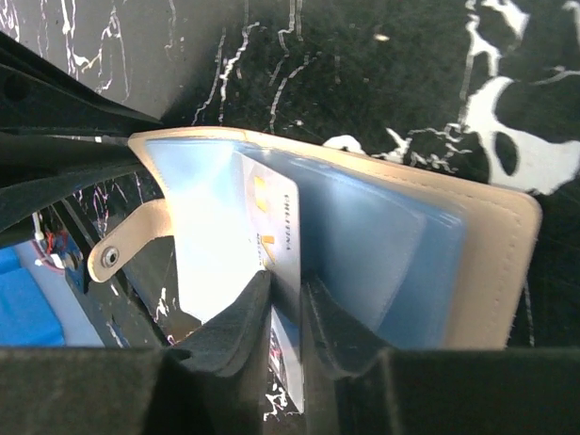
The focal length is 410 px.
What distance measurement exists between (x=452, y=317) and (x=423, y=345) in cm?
1.3

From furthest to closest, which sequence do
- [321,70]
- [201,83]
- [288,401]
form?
[288,401] → [201,83] → [321,70]

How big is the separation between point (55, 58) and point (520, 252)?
0.987 feet

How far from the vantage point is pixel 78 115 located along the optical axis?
0.149m

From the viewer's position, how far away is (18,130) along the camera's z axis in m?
0.132

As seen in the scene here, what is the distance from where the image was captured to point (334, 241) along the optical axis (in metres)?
0.133

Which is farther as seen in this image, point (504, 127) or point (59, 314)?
point (59, 314)

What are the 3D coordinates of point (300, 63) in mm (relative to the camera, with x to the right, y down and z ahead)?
(3, -48, 128)

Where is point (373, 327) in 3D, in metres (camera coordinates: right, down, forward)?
(0.027, 0.035, 0.131)

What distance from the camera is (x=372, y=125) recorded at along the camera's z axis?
116mm

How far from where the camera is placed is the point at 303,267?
145mm

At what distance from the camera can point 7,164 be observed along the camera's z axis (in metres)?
0.143

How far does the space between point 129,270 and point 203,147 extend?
0.570 ft

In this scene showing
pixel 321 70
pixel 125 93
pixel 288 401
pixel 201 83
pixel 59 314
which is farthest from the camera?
pixel 59 314

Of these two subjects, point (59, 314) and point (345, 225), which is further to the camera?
point (59, 314)

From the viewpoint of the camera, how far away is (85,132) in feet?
0.508

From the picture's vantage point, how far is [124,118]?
0.556 ft

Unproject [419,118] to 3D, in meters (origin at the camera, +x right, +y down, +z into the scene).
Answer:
(0.033, -0.026, 0.106)

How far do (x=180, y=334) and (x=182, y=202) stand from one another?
117mm

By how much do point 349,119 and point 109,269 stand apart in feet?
0.433

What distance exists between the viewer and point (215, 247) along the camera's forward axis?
7.22 inches

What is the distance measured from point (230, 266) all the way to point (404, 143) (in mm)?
100

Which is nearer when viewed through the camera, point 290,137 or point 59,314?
point 290,137
